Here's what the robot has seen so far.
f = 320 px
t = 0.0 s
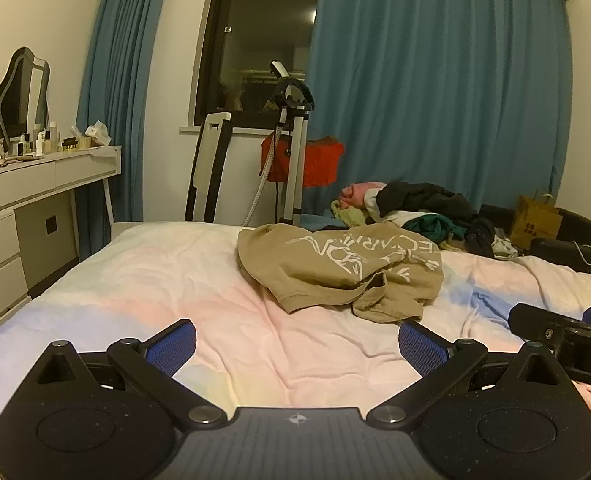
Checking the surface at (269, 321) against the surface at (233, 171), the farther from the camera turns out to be the surface at (233, 171).
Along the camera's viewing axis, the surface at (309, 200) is 1.55 m out.
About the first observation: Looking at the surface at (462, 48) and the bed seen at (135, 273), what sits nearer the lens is the bed seen at (135, 273).
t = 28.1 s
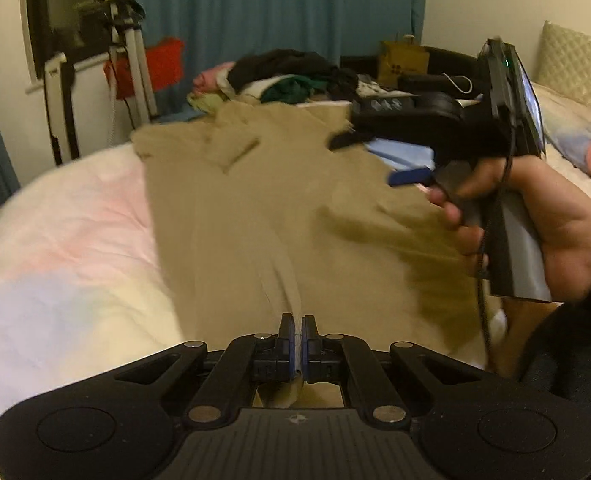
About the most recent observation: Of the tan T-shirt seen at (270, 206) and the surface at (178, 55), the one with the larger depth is the surface at (178, 55).
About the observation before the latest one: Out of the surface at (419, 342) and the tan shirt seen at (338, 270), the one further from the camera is the tan shirt seen at (338, 270).
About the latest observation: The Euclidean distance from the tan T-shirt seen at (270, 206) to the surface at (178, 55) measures 1.00 m.
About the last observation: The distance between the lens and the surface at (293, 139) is 0.55 m.
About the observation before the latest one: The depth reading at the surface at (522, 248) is 1.32 m.
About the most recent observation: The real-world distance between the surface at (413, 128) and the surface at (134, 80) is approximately 1.04 m.
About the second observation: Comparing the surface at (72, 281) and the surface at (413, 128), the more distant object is the surface at (72, 281).
